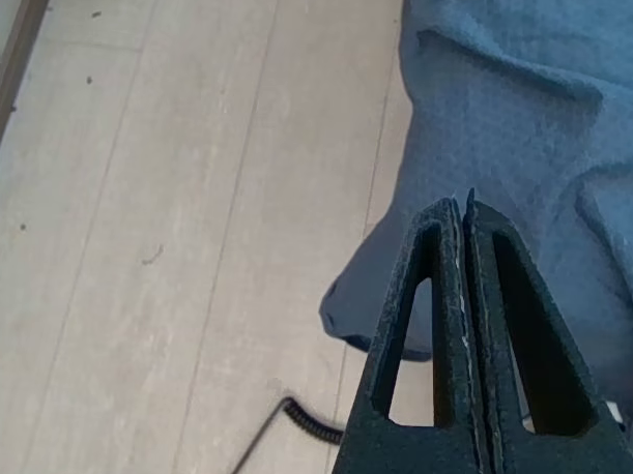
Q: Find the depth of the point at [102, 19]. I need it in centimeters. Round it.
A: ~126 centimeters
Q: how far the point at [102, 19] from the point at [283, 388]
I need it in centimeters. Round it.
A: ~74 centimeters
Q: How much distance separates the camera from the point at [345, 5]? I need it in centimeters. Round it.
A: ~120 centimeters
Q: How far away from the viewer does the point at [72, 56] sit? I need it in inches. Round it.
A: ~49 inches
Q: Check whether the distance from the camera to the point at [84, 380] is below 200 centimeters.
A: yes
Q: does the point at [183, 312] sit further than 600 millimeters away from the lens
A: yes
